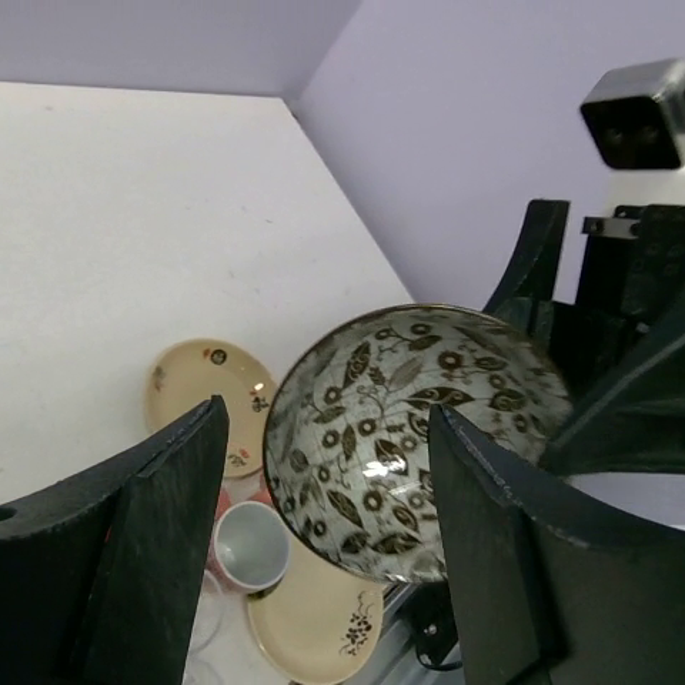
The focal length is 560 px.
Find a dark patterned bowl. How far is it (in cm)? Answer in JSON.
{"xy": [346, 463], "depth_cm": 25.0}
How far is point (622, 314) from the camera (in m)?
0.26
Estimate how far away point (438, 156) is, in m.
0.84
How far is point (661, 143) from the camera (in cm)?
24.3
